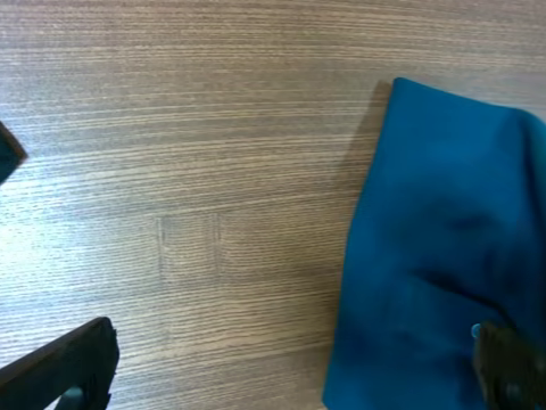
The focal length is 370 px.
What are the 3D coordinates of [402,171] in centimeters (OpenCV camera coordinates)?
(9.6, -2.5, 26.8)

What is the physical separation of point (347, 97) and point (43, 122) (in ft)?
0.664

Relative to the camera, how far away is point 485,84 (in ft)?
0.961

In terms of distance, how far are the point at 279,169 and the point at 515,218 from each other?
0.192 m

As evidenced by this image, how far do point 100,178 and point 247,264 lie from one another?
110 millimetres

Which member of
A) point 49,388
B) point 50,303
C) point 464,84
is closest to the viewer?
point 49,388

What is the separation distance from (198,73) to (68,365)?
0.702 feet

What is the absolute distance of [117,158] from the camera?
24.4 cm

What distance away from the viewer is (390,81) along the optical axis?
0.278 metres

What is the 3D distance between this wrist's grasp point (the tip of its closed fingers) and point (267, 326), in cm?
17.1

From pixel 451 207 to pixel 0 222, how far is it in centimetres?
30.3

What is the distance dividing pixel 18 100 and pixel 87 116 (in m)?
0.039

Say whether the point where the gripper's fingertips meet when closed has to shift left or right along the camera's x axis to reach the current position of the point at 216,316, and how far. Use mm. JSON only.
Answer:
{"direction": "left", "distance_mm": 43}

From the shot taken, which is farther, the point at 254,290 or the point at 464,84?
the point at 464,84

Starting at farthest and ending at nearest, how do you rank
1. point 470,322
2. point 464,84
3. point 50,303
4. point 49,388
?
point 464,84 > point 470,322 > point 50,303 > point 49,388

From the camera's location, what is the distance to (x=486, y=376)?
3.40 inches

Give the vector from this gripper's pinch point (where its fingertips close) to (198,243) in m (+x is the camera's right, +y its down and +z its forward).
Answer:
(-0.055, -0.008, 0.157)

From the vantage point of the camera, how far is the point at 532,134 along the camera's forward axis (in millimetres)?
274

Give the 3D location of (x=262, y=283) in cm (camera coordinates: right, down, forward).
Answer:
(-0.7, 5.4, 25.8)

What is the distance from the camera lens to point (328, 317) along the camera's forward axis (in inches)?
10.47

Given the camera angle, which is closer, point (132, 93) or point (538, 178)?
point (132, 93)

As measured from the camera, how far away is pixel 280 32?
26.4 centimetres

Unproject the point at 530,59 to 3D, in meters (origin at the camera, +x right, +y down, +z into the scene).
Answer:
(0.223, -0.126, 0.301)

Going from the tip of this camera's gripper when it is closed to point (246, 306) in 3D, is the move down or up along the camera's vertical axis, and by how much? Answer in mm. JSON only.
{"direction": "down", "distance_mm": 36}

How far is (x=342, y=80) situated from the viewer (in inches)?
10.70

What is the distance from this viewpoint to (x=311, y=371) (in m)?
0.263

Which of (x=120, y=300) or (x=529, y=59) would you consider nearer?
(x=120, y=300)
